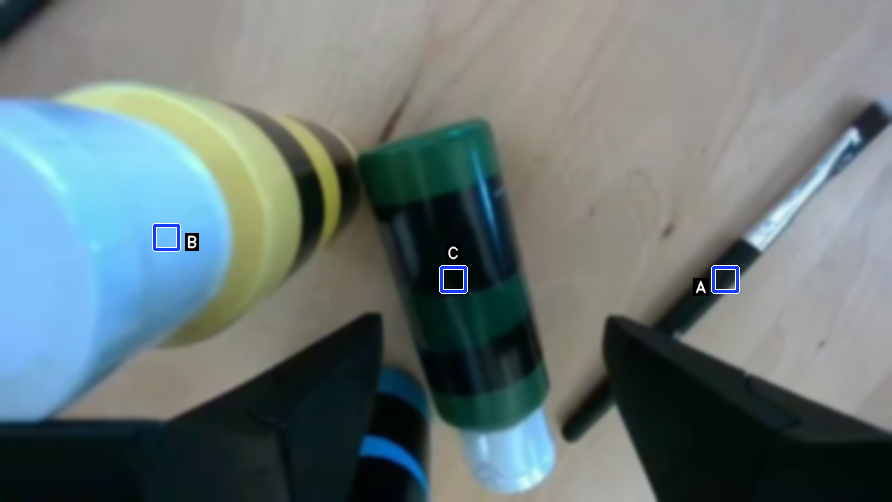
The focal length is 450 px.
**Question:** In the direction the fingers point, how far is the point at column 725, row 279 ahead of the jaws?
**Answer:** 2.8 cm.

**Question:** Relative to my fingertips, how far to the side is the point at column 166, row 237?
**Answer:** 3.7 cm to the left.

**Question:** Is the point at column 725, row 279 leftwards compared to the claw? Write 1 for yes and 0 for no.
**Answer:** 0

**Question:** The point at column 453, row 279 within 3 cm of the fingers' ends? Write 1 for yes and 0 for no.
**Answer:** 1

